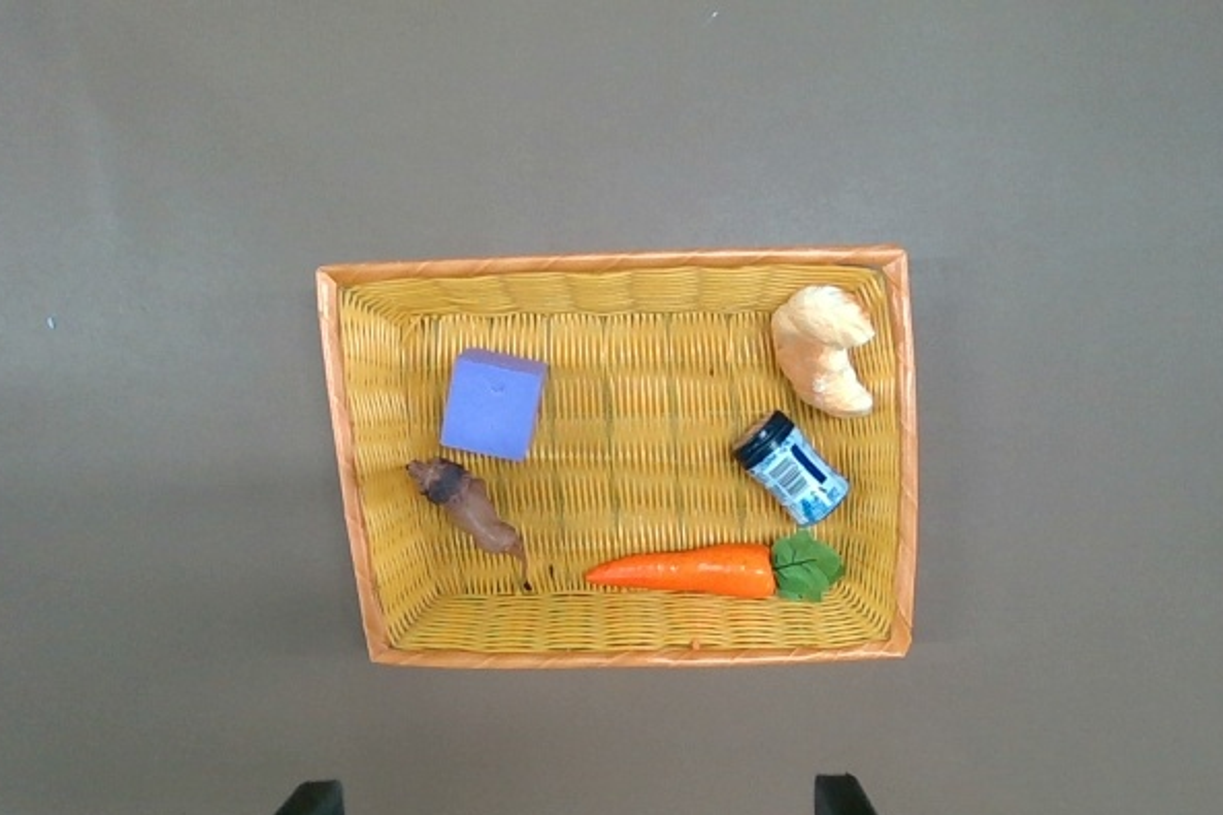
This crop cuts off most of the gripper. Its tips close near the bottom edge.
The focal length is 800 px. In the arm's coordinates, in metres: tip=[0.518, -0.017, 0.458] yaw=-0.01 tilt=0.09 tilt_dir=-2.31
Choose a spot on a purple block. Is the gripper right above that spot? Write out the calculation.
Purple block: at (491, 413)
Going straight down, the gripper lands at: (651, 468)
Error right in the image ≈ -0.106 m
Error up in the image ≈ 0.048 m
Image right, in the arm's axes = (cos(yaw), sin(yaw)) = (cos(-0.01), sin(-0.01)) = (1.000, -0.010)
Image up, in the arm's axes = (-sin(yaw), cos(yaw)) = (0.010, 1.000)
Move = error right × image right + error up × image up = -0.106 × (1.000, -0.010) + 0.048 × (0.010, 1.000) = (-0.106, 0.049) m
New position = tip + move = (0.518, -0.017) + (-0.106, 0.049) = (0.412, 0.032) m
Distance to move = √((-0.106)² + 0.049²) = 0.117 m
Lined up (within 0.02 m)? 0.117 ≥ 0.02, so no
